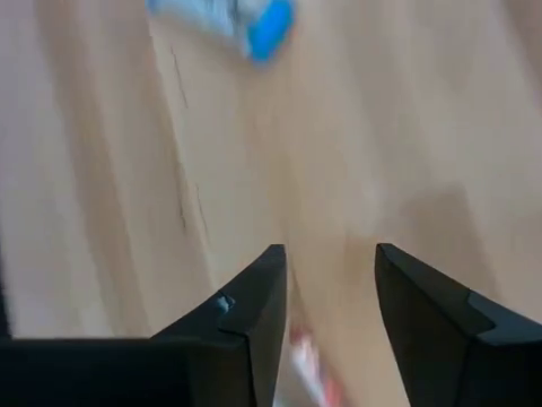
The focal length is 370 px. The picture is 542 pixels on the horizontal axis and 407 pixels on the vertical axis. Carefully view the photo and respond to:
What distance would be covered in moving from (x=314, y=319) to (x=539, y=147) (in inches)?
5.09

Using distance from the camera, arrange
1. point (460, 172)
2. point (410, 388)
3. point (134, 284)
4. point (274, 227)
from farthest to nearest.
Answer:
point (134, 284), point (274, 227), point (460, 172), point (410, 388)

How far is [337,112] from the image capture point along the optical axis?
0.184 meters

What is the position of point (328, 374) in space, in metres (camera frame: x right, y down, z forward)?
(0.027, 0.082, 0.174)

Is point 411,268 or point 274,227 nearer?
point 411,268

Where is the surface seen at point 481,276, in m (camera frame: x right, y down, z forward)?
(0.093, 0.032, 0.155)

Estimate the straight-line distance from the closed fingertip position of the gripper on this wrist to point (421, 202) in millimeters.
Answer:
79

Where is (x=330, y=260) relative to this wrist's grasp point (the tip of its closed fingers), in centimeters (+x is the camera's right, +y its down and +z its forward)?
(0.8, 1.0, 7.1)

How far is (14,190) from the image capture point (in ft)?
0.835

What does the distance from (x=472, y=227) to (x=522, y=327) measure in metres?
0.111

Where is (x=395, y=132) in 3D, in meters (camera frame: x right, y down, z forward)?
(0.060, -0.034, 0.173)

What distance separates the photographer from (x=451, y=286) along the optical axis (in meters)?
0.075

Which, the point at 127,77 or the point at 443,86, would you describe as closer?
the point at 443,86

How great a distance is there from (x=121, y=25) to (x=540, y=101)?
0.781ft

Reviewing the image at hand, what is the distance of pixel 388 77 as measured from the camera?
0.176 m

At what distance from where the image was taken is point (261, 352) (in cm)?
6.8

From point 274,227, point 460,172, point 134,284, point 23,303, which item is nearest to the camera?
point 460,172

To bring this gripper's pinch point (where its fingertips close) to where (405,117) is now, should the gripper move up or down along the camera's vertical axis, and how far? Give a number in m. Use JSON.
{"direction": "up", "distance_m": 0.059}

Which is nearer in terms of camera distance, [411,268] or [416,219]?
[411,268]

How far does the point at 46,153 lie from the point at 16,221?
4.8cm

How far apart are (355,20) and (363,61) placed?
0.90 inches

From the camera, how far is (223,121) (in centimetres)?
20.6

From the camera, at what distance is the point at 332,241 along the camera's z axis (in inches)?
7.06

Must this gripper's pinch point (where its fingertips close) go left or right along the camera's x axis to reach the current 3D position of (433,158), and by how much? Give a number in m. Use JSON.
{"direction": "right", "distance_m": 0.055}

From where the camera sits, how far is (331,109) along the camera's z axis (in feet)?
0.608

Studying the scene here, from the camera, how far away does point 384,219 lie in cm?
17.2

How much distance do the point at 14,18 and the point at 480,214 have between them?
1.054 ft
